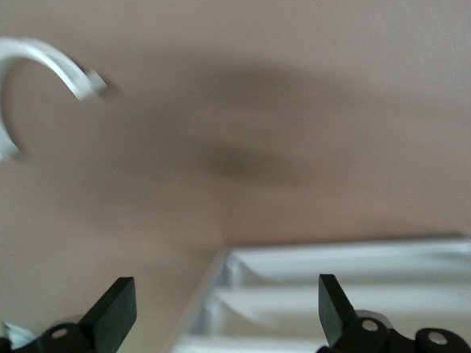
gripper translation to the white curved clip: 0.259 m left / 0.173 m up / 0.195 m forward
